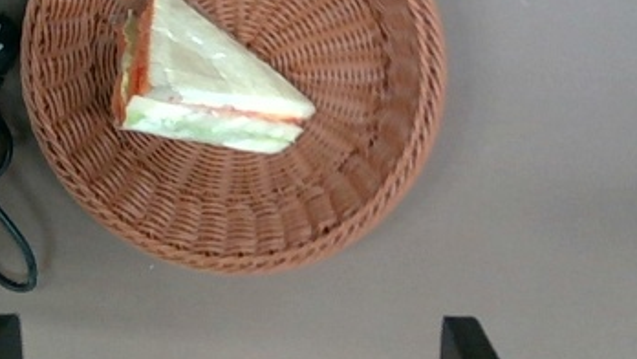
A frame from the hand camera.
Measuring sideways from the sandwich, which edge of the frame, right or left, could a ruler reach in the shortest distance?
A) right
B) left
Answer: B
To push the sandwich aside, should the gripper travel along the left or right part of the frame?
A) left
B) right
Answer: A
